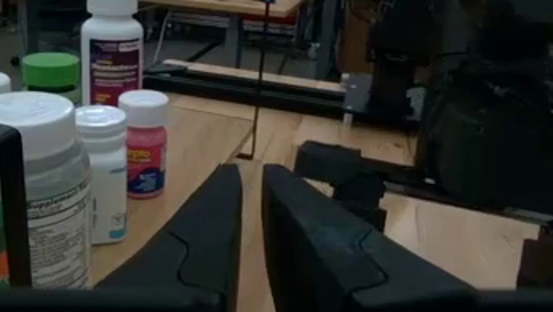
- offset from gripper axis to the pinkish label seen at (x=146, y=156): left 62 mm / down 121 mm
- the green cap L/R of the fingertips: left
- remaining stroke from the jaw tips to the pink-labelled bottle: 270 mm
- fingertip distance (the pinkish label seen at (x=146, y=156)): 300 mm
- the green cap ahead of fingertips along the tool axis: 291 mm
